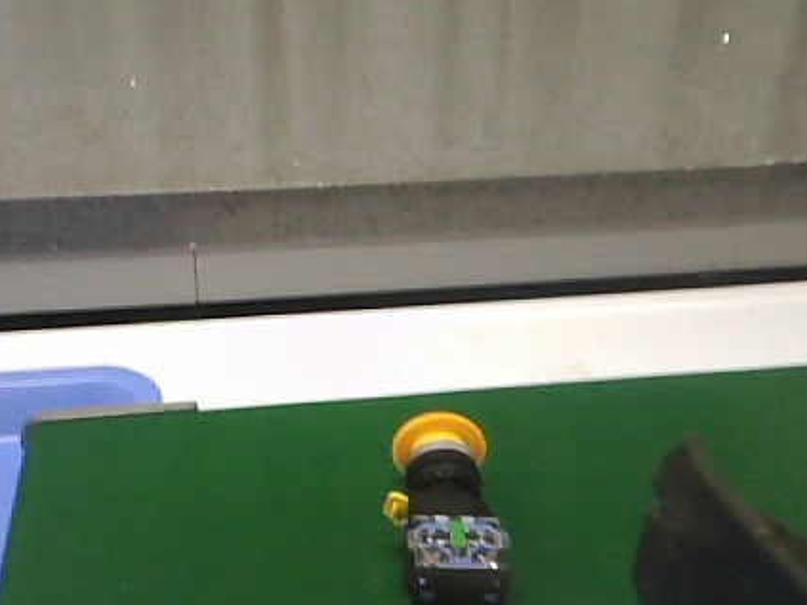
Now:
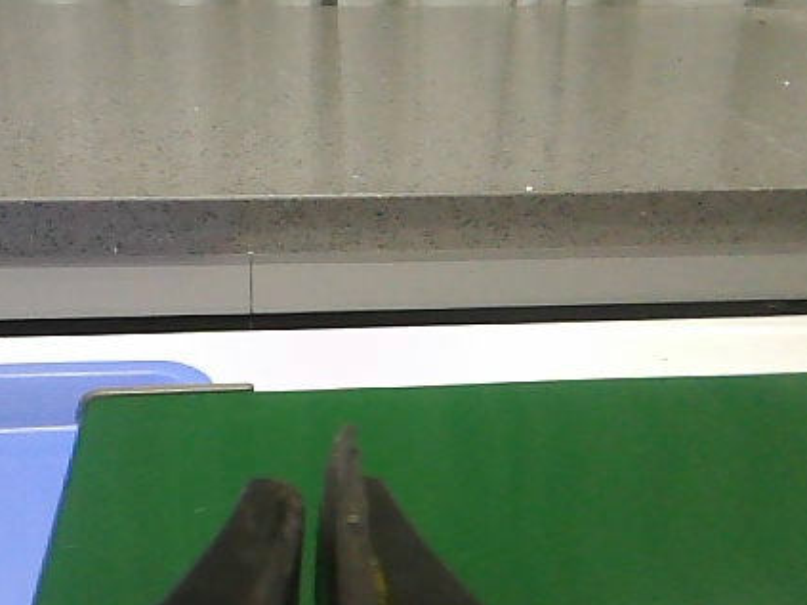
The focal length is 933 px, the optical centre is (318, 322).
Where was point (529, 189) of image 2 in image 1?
[469, 174]
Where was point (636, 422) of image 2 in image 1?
[568, 432]
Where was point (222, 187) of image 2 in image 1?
[161, 180]
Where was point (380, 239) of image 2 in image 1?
[323, 227]
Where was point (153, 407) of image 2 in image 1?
[98, 432]
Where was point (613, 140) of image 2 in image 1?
[554, 111]
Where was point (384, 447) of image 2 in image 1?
[326, 468]
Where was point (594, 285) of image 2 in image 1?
[534, 264]
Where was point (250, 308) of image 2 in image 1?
[197, 297]
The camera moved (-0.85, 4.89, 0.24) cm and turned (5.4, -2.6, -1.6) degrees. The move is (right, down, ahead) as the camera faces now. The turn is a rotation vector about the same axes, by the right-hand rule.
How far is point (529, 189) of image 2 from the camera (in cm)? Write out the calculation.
Match in image 1: (469, 174)
Lens distortion: small
Without the rotation = (469, 174) rotated by (-5.4, 2.6, 1.6) degrees = (514, 267)
Shift in y = 267 - 189 = 78 px
Pixels from centre = 267 - 322 = -55 px
Depth = (focal length × move down - pixels from centre × move ahead) / shift = (933 × 4.89 - (-55) × 0.24) / 78 = (4562.37 - (-13.2)) / 78 = 4575.57 / 78 = 58.7 cm
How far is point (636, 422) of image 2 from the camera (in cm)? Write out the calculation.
Match in image 1: (568, 432)
Lens distortion: small
Without the rotation = (568, 432) rotated by (-5.4, 2.6, 1.6) degrees = (614, 532)
Shift in y = 532 - 422 = 110 px
Pixels from centre = 532 - 322 = 210 px
Depth = (focal length × move down - pixels from centre × move ahead) / shift = (933 × 4.89 - 210 × 0.24) / 110 = (4562.37 - 50.4) / 110 = 4511.97 / 110 = 41.0 cm
